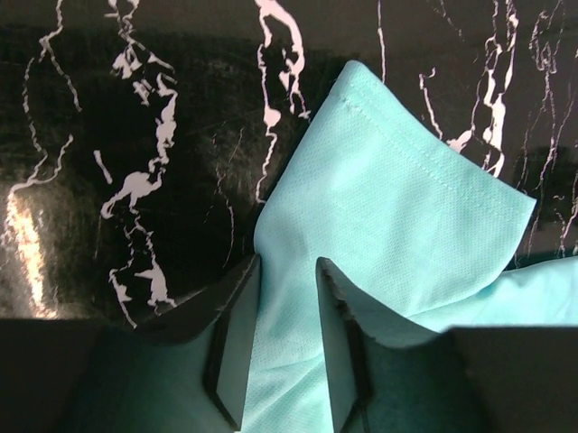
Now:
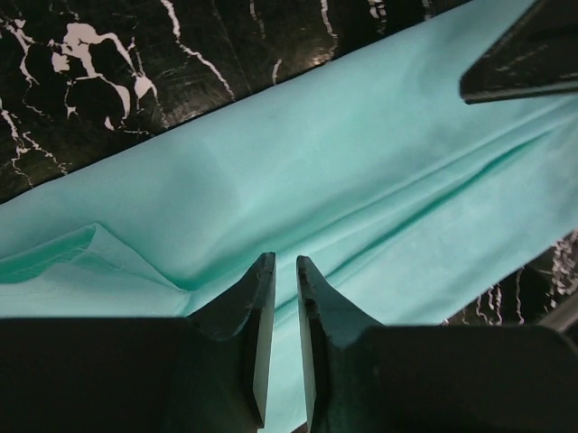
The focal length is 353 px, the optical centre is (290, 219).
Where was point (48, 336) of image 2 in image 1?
on the gripper
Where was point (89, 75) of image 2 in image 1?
hidden
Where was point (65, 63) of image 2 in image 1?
hidden
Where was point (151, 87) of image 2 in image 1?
hidden
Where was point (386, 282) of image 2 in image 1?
out of view
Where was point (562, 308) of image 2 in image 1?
out of view
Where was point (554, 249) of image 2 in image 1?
out of view
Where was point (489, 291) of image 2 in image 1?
out of view
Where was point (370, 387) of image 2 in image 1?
on the gripper
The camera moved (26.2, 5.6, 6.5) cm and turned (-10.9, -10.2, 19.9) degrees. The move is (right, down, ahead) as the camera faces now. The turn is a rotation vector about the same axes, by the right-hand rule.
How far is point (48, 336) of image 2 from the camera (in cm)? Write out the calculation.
Same point in image 1: it moves with the camera, so can't triangulate
Depth by eye ~ 3.3 cm
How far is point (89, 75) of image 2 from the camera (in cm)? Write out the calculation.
Same point in image 1: hidden, so can't triangulate
Depth by eye ~ 15.9 cm
